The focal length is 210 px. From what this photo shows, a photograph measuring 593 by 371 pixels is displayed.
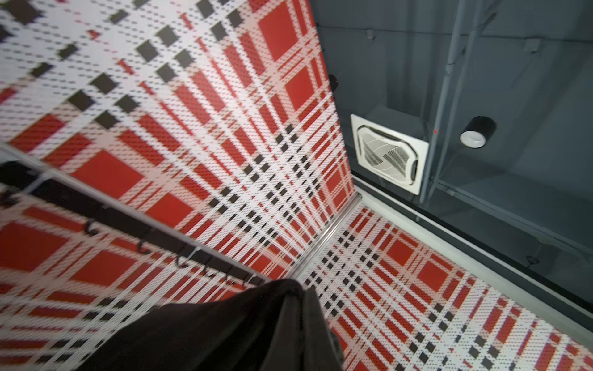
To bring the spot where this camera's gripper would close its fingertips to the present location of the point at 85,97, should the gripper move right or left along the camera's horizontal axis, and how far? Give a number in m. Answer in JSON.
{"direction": "left", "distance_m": 0.273}

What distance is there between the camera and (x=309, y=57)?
0.457m

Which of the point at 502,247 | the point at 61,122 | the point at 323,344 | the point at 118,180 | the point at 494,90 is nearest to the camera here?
the point at 323,344

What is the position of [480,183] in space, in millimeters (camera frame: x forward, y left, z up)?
(2517, -2182, 1)

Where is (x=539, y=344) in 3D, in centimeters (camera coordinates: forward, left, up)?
(53.8, -62.2, -39.0)

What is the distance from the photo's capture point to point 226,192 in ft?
1.546

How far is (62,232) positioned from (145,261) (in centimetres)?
14.4

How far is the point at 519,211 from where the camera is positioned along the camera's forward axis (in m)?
2.238

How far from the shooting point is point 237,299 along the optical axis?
0.352ft

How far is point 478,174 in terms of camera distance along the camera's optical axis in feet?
8.434

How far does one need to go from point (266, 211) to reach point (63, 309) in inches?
16.47

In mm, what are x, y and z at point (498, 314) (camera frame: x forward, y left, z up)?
(589, -564, -348)

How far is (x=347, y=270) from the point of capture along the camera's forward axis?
2.597 feet

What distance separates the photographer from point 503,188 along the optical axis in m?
2.404

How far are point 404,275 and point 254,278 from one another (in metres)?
0.507

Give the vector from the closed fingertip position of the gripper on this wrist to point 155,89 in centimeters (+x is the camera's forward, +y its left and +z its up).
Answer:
(21.3, 21.3, 18.1)

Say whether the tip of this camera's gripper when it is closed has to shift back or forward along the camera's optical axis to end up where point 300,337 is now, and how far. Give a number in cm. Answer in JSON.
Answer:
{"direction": "back", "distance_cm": 2.3}

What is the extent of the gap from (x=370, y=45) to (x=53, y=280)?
10.387 feet

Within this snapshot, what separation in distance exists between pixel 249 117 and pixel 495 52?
2487 mm

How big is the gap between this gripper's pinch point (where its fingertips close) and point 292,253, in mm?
714

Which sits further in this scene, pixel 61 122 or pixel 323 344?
pixel 61 122

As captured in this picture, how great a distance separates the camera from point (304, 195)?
26.59 inches

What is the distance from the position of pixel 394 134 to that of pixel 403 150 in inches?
7.58

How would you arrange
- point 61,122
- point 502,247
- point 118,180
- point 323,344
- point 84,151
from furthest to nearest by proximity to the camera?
point 502,247, point 118,180, point 84,151, point 61,122, point 323,344

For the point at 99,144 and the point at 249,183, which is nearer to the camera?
the point at 99,144

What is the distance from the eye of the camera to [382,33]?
2420 millimetres

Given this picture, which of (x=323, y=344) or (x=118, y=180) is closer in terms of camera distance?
(x=323, y=344)
